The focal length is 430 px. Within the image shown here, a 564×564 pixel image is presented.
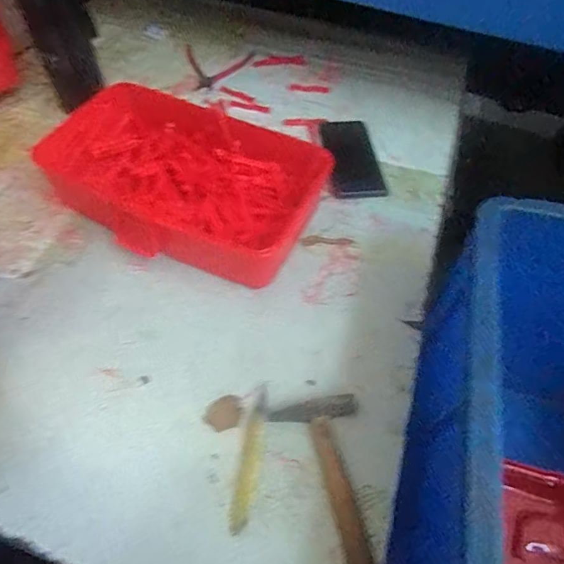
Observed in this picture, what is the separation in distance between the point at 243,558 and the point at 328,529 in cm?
8.0

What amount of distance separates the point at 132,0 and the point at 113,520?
95.2 cm

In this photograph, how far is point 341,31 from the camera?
0.853 meters

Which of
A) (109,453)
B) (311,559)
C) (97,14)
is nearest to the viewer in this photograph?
(311,559)

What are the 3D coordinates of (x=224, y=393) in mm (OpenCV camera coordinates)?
(-62, 120, 461)

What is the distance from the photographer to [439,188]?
64.2 centimetres

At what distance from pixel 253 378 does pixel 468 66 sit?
794mm

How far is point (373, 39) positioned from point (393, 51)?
0.045 m

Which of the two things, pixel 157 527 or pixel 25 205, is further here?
pixel 25 205

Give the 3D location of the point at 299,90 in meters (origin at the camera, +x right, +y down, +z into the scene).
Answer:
(0.032, -0.344, 0.785)

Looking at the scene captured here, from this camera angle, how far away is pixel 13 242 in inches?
22.45

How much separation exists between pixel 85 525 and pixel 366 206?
50.1 cm

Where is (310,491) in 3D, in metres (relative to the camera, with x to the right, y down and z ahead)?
(0.028, 0.200, 0.414)

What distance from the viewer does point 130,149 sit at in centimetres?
60.8

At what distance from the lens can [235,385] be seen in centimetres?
46.6

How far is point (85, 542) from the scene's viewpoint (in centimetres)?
38.4

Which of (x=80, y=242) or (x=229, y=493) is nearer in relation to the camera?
(x=229, y=493)

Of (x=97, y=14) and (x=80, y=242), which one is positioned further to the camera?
(x=97, y=14)

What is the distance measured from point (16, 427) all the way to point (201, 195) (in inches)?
13.41

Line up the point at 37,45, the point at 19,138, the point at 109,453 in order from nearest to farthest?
the point at 109,453 → the point at 19,138 → the point at 37,45

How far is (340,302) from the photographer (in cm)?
53.3

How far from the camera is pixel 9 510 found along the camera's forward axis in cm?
39.4

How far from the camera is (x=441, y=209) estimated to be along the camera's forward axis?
0.620 metres
